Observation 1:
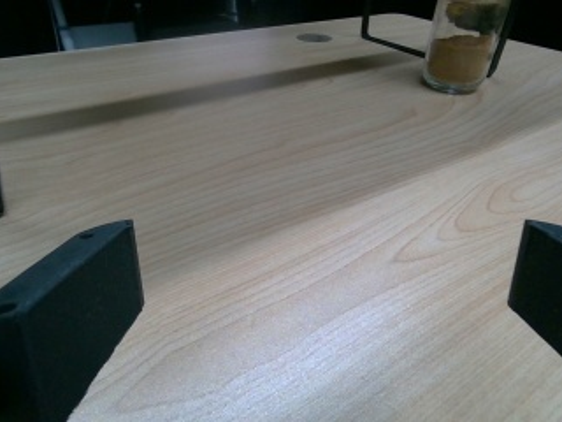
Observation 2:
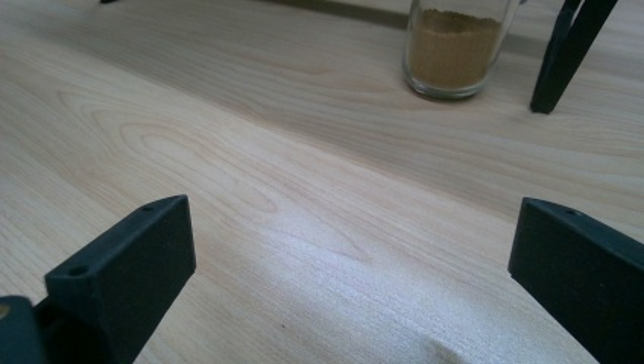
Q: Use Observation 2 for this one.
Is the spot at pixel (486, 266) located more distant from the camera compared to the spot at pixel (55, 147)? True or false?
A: False
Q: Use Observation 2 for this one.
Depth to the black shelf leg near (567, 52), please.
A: Approximately 26.0 cm.
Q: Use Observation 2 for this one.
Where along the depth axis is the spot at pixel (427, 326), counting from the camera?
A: Close to 17.2 cm.
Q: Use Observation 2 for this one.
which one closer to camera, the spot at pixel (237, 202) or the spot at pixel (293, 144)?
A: The spot at pixel (237, 202) is closer to the camera.
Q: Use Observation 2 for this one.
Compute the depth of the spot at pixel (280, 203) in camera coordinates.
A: Maybe 22.9 cm.
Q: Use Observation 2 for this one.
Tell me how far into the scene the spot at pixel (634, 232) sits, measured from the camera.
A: Close to 21.1 cm.
